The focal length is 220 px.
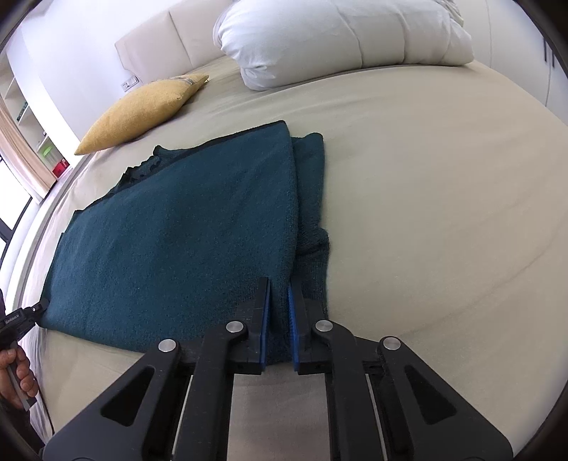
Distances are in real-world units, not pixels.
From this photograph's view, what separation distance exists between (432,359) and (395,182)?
134mm

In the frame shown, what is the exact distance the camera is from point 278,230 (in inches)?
5.75

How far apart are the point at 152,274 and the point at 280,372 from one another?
0.127 meters

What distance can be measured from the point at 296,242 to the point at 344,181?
7.2 cm

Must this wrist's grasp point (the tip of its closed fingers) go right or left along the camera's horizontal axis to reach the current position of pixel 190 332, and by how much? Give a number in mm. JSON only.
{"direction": "left", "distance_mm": 60}

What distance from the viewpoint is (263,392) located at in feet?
0.318

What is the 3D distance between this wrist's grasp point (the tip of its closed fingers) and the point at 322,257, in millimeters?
33

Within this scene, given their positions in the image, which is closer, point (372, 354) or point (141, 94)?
point (372, 354)

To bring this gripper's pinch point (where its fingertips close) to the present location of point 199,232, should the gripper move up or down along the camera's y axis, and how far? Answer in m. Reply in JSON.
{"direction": "up", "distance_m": 0.034}

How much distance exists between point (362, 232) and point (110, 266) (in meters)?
0.243

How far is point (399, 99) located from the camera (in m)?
0.233

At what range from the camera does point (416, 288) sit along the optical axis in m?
0.109

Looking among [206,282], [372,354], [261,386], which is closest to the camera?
[372,354]

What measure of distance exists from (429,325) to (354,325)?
0.152 feet

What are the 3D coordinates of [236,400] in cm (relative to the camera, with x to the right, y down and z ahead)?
(-2.5, 10.0, 9.7)

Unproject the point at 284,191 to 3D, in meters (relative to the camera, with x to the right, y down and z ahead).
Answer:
(0.004, -0.030, 0.168)

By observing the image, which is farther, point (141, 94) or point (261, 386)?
point (141, 94)

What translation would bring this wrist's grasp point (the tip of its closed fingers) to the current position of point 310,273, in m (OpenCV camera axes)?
(0.018, -0.010, -0.001)

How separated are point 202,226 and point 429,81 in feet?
1.456

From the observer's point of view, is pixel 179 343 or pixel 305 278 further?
pixel 305 278

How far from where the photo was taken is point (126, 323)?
0.456ft

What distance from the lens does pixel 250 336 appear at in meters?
0.073

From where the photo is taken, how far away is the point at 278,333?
0.104 metres

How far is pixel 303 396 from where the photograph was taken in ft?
0.297

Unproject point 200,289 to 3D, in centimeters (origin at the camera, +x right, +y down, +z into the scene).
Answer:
(-5.4, 4.1, 13.9)

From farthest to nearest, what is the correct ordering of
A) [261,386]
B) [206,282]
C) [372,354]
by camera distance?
[206,282] → [261,386] → [372,354]

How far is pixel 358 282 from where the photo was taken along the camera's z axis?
12.3 cm
